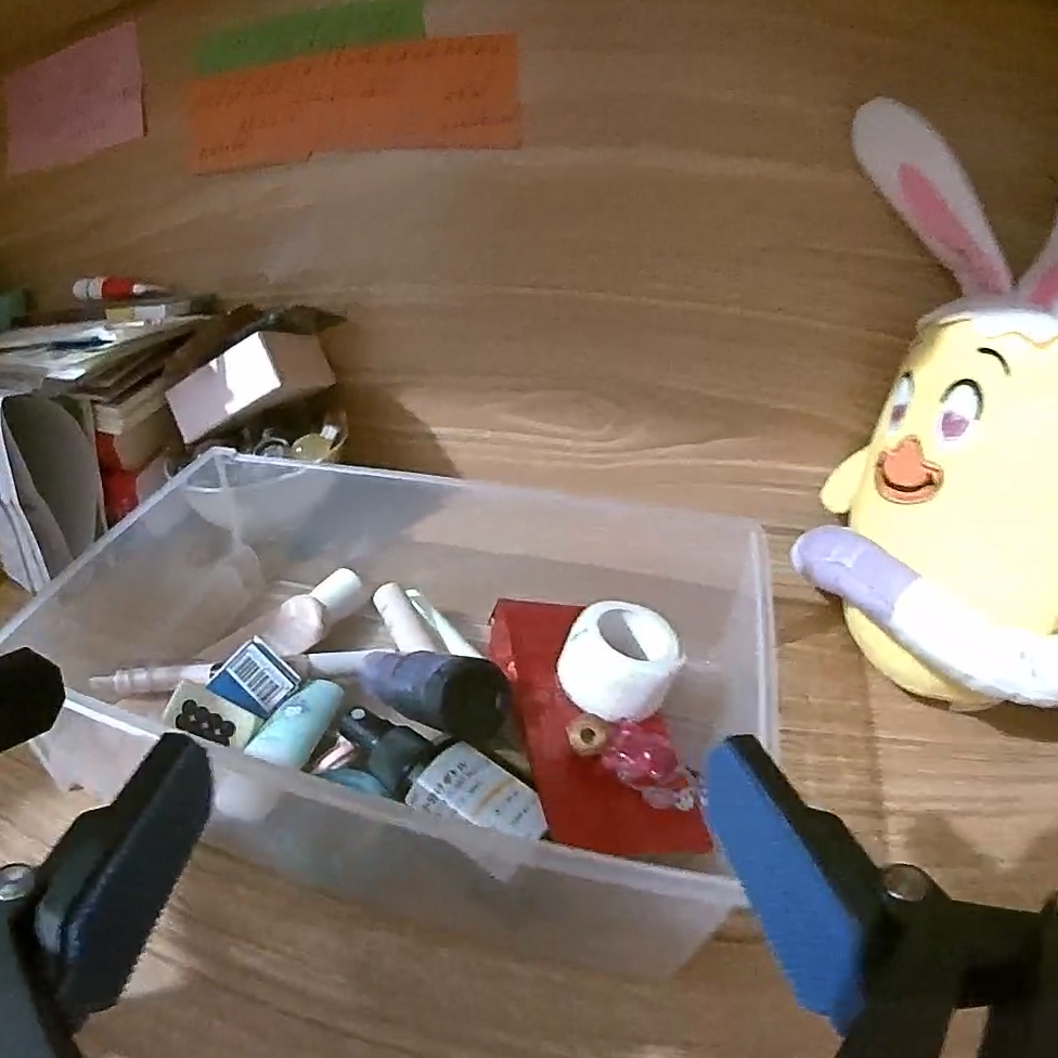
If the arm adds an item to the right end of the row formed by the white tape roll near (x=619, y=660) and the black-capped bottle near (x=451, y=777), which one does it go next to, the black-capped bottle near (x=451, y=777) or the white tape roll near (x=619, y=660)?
the white tape roll

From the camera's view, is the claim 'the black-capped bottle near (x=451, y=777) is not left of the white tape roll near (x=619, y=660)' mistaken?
yes

